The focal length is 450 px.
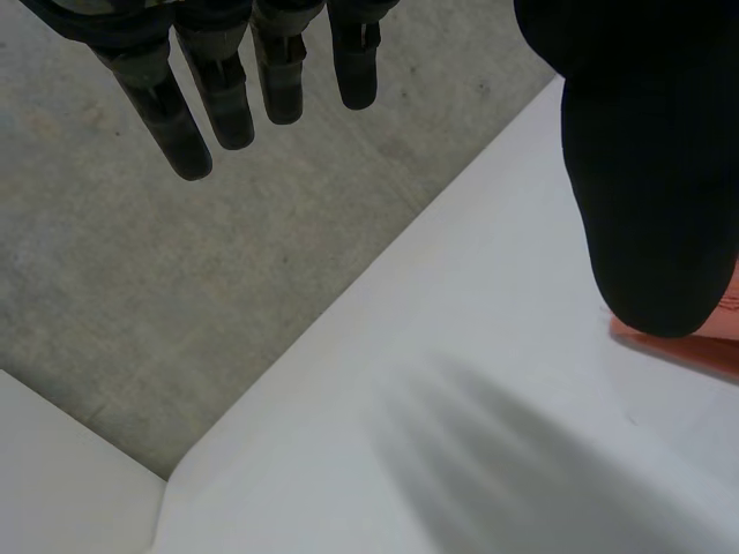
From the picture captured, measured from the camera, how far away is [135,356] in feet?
2.092

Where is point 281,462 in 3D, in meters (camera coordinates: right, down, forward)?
(-0.089, 0.180, 0.449)

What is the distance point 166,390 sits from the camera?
65.8 centimetres

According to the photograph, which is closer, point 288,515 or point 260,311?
point 288,515

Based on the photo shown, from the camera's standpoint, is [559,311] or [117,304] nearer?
[559,311]

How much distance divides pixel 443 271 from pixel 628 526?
13.26 inches

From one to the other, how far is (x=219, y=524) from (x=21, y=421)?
11.48 inches

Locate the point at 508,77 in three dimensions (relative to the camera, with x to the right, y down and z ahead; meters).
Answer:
(0.228, -0.336, 0.744)

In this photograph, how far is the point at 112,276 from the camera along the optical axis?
2.013 feet

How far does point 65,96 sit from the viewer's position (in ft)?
1.855

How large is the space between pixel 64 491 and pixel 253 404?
0.748 feet

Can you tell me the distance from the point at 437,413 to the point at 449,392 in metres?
0.019

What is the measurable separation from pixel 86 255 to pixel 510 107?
0.682 m

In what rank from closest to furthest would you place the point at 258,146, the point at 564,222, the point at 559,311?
the point at 559,311, the point at 564,222, the point at 258,146

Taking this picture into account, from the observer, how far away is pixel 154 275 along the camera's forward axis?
2.064 ft

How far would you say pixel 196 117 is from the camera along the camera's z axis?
613 mm

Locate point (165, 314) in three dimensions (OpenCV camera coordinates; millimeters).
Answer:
(-291, 48, 641)

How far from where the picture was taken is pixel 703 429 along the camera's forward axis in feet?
0.666

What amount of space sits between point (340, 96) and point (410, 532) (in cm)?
58.3

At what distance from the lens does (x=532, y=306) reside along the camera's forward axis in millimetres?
353

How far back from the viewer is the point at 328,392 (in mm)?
487

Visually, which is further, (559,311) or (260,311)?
(260,311)

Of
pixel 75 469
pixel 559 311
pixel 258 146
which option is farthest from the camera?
pixel 258 146
